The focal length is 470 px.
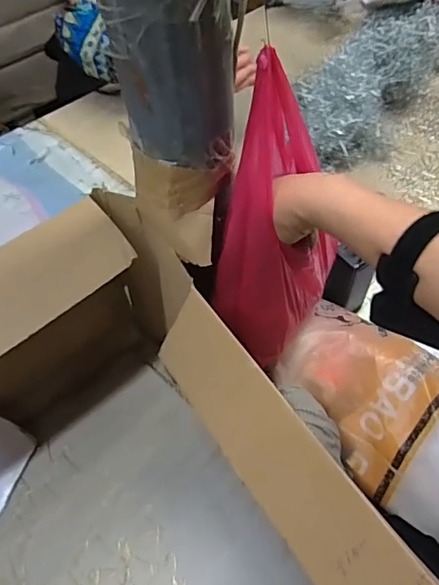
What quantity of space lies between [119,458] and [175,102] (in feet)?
1.430

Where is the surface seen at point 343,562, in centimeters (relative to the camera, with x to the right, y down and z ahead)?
(9.2, 20.0, 33.0)

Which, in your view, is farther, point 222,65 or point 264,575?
point 264,575

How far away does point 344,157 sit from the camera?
2.867 feet

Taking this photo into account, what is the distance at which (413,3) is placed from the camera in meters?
0.945

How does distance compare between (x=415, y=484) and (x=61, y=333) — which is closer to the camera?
(x=415, y=484)

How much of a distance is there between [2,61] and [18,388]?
174.1 centimetres

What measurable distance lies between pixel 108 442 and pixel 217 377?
272 millimetres

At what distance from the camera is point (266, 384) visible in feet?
1.230

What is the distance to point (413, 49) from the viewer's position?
91.1 centimetres

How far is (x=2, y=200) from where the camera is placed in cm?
90.1

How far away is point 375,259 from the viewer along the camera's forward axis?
0.338 metres

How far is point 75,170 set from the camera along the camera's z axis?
0.938m

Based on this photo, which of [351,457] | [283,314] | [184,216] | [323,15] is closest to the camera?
[184,216]

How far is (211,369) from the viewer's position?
1.381ft

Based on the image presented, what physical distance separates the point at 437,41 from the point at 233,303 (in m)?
0.803

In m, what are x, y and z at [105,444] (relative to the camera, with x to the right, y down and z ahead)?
(-0.144, 0.197, 0.616)

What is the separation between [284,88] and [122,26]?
0.123m

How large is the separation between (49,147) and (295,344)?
67.2 centimetres

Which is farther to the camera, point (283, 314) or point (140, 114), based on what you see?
point (283, 314)

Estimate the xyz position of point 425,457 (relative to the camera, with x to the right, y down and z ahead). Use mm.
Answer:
(222, 178, 477)

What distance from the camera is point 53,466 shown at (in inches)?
23.90

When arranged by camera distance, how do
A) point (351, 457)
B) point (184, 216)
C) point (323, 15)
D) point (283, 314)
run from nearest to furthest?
point (184, 216) → point (283, 314) → point (351, 457) → point (323, 15)
